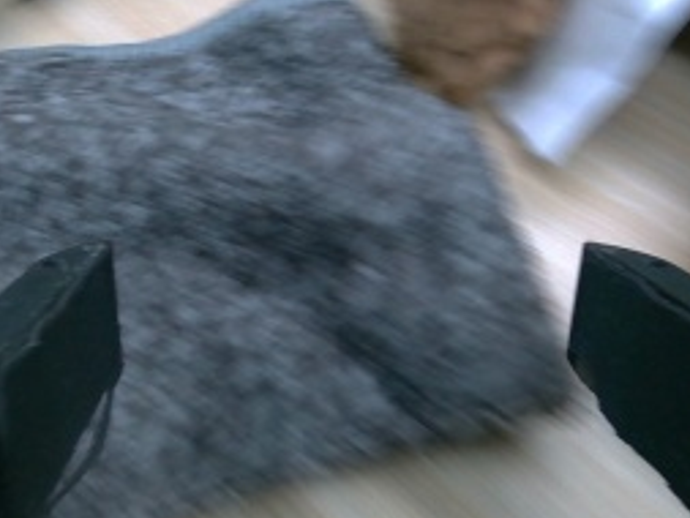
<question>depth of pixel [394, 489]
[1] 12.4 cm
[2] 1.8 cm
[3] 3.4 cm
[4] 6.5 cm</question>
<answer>[1] 12.4 cm</answer>
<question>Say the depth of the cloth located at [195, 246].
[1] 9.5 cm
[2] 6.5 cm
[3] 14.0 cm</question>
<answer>[3] 14.0 cm</answer>
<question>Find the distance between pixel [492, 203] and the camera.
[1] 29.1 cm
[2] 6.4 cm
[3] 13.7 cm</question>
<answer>[3] 13.7 cm</answer>
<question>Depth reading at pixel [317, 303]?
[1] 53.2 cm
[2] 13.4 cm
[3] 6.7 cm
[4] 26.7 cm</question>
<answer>[2] 13.4 cm</answer>
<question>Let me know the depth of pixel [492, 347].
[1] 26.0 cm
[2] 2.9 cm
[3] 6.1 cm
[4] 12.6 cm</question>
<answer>[4] 12.6 cm</answer>
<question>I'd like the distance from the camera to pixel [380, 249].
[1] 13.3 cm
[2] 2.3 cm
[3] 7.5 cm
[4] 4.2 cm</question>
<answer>[1] 13.3 cm</answer>
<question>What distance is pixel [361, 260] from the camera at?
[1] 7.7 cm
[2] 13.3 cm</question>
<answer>[2] 13.3 cm</answer>
